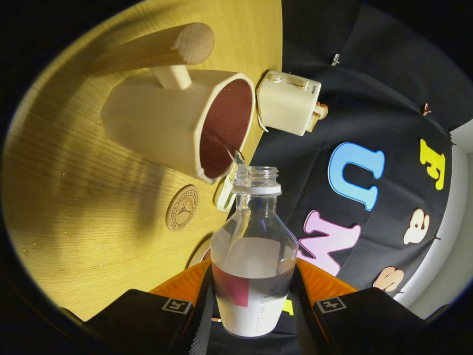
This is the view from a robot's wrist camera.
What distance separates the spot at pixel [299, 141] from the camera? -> 29.1 in
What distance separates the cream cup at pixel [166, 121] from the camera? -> 2.5 in
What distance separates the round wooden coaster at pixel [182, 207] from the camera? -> 10.9 in
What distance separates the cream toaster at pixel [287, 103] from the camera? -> 15.2 in
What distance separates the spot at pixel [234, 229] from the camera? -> 4.1 in
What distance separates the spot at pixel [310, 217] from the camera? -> 26.4 in
